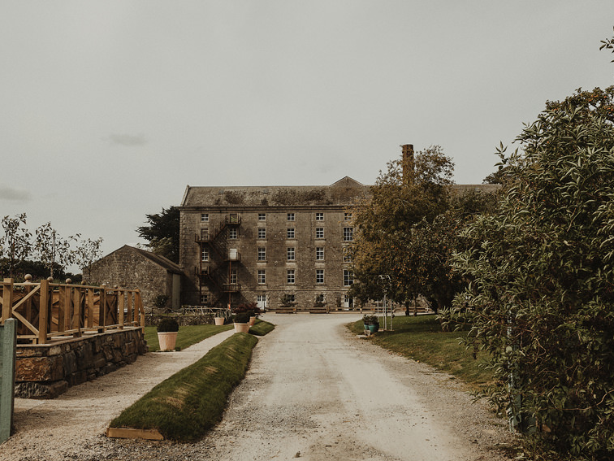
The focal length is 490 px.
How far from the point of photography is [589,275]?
5379mm

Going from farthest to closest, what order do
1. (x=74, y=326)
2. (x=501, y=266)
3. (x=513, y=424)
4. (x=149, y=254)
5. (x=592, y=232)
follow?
(x=149, y=254) > (x=74, y=326) > (x=513, y=424) > (x=501, y=266) > (x=592, y=232)

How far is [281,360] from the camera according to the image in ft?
56.2

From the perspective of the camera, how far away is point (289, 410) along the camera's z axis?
31.4 ft

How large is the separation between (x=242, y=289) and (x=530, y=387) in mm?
51740

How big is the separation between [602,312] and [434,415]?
186 inches

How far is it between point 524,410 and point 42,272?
49.0 meters

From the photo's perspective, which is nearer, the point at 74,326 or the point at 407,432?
the point at 407,432

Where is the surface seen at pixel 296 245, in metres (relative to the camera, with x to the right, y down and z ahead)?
(-1.29, 1.72, 57.33)

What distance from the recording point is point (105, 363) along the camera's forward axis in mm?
13148

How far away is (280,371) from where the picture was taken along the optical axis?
47.8ft

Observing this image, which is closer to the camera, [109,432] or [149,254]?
[109,432]

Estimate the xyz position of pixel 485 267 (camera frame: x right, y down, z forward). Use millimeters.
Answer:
(2373, 487, 6477)

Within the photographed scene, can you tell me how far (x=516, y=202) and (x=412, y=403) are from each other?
540cm

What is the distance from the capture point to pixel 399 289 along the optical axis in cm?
2381

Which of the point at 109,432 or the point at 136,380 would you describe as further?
the point at 136,380

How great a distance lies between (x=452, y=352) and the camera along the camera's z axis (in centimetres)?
1672

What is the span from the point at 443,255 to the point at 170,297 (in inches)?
1424

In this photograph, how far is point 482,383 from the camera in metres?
11.9

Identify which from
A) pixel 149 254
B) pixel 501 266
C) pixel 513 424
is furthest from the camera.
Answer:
pixel 149 254

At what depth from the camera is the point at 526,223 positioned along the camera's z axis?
5.92m

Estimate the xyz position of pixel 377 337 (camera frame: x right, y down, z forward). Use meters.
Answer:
(3.72, 5.68, 25.84)

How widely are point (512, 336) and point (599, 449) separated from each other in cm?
153
